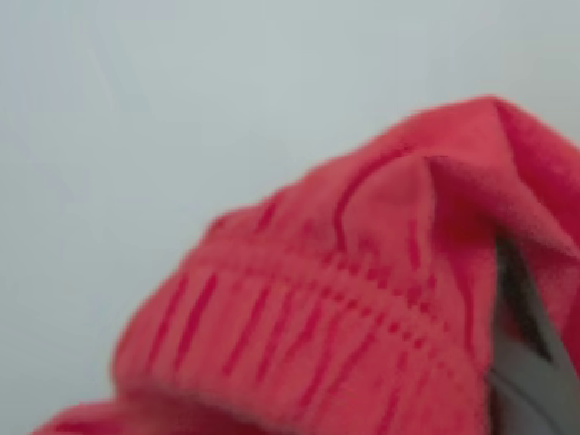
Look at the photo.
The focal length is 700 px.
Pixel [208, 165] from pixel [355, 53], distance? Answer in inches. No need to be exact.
5
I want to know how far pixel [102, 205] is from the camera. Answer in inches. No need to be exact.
18
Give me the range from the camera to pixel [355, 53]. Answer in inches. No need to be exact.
20
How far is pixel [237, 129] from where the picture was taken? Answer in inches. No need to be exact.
19
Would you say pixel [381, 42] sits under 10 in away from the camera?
No
